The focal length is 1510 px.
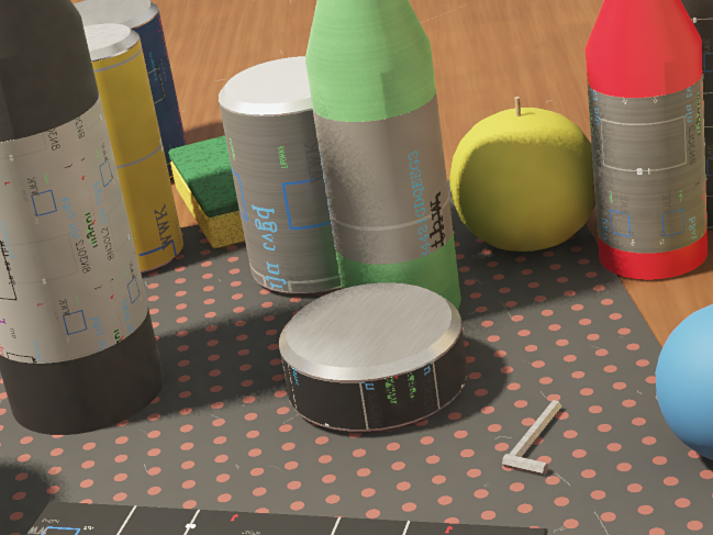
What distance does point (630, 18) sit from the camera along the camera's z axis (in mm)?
712

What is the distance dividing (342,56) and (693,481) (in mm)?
245

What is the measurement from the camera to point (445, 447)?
0.658 meters

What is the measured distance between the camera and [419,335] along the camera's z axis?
677 mm

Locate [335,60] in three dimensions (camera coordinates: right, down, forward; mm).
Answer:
(-10, -95, 691)

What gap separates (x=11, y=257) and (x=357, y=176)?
16.5 centimetres

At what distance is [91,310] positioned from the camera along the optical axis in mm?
685

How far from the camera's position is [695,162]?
744 mm

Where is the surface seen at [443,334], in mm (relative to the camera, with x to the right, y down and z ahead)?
(39, 30, 675)

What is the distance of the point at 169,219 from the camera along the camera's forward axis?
844mm

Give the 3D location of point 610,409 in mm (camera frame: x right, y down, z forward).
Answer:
(112, 63, 667)

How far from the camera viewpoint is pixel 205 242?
2.872ft

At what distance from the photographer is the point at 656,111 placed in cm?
72.2

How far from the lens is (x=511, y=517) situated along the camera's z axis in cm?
60.8
